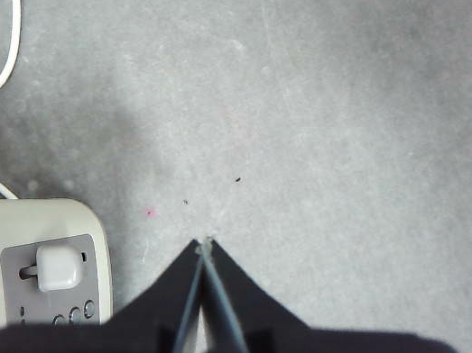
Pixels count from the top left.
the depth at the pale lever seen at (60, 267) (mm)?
254 mm
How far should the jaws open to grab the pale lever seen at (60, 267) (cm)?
2.8 cm
